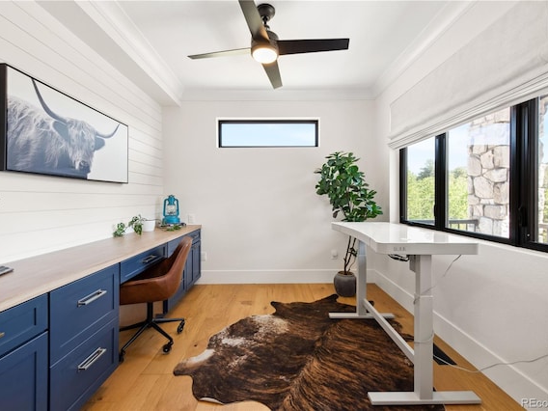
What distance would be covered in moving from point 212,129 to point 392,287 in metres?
3.15

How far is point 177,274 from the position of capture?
6.75 ft

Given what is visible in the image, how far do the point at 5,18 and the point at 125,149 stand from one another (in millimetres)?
1253

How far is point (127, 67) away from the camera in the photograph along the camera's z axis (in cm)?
252

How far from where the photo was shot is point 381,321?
2.03 metres

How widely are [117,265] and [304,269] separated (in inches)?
97.1

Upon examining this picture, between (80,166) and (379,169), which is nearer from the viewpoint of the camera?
(80,166)

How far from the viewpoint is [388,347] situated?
2.08m

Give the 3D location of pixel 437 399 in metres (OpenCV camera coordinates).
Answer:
(0.98, 1.17, 1.53)

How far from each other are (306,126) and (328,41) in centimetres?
178

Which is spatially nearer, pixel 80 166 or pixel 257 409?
pixel 257 409

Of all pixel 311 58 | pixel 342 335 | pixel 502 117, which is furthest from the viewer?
pixel 311 58

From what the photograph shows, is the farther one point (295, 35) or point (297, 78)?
point (297, 78)

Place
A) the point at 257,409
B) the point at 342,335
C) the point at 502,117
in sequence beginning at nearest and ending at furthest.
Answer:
the point at 257,409, the point at 502,117, the point at 342,335

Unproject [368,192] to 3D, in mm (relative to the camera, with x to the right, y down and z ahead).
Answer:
(1250, -173, 3372)

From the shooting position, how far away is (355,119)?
3.60 m

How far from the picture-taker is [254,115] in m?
3.59

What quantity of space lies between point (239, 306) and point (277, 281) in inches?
33.4

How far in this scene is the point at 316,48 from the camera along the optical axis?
199 centimetres

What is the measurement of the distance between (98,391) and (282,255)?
7.79 ft

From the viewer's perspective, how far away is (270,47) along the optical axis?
1872mm

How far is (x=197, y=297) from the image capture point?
314 cm

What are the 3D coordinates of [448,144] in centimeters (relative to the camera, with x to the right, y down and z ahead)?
(164, -58, 239)
